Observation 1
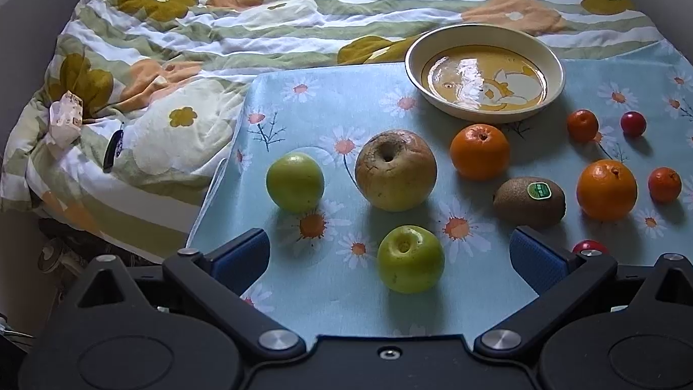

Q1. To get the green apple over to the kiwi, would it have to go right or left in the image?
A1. right

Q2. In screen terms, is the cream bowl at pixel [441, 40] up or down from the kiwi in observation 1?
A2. up

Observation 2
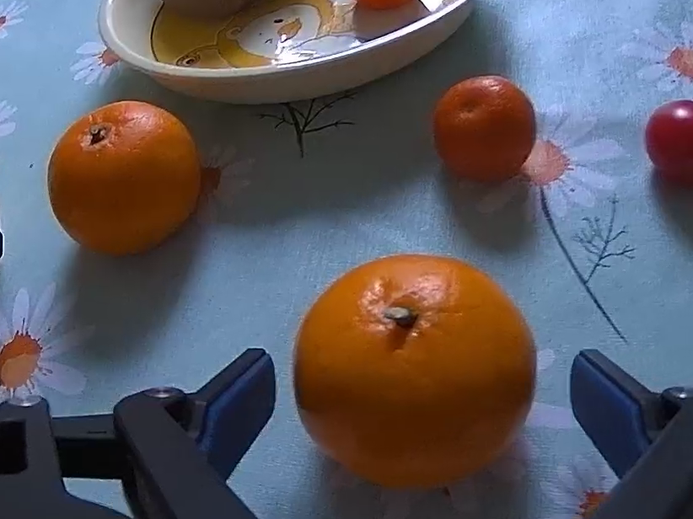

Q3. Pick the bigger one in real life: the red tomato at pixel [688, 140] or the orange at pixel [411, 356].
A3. the orange

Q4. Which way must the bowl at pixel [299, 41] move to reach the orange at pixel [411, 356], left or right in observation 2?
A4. right

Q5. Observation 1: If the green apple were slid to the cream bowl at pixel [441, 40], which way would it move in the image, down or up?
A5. up

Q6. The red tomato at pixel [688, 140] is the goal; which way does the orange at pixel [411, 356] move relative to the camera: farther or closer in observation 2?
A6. farther

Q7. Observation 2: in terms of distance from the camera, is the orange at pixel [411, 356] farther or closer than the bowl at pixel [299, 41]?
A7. closer

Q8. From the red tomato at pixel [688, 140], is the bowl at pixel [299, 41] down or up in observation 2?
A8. up

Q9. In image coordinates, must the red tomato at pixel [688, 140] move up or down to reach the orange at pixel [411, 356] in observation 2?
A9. down

